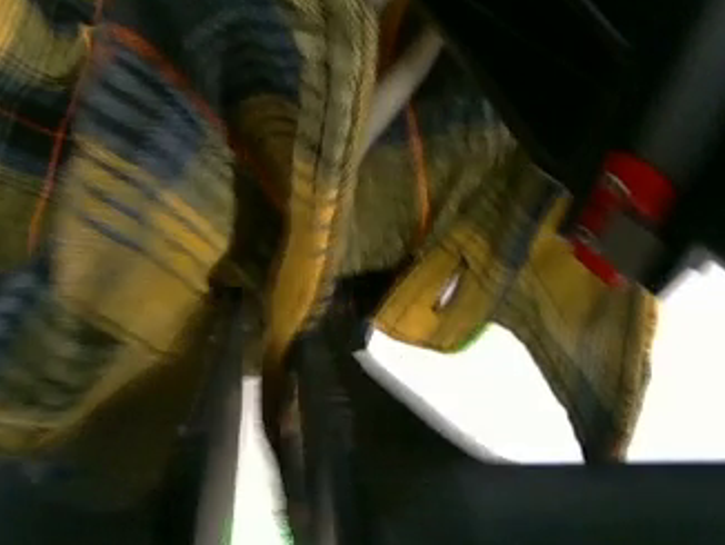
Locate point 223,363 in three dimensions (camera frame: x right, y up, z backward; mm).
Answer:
(-18, -12, -113)

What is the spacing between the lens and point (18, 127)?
32.4cm

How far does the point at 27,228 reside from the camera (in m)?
0.32

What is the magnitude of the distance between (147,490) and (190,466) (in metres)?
0.02

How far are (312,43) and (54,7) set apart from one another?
1.000 feet

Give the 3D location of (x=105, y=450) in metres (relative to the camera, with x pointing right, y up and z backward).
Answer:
(-0.024, -0.017, -0.082)

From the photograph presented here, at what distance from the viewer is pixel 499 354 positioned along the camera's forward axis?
465 millimetres

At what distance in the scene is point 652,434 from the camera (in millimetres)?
483

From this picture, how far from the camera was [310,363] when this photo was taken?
0.365ft

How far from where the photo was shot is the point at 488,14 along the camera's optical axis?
0.413 ft

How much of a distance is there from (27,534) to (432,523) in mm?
20

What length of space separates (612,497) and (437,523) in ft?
0.04

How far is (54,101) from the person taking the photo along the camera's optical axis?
0.33 m

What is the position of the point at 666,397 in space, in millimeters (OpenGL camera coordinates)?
(163, -66, -490)

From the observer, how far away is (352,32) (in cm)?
11.2

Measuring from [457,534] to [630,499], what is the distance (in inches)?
0.48

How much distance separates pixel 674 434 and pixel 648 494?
0.48m

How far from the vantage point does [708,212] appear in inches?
3.73
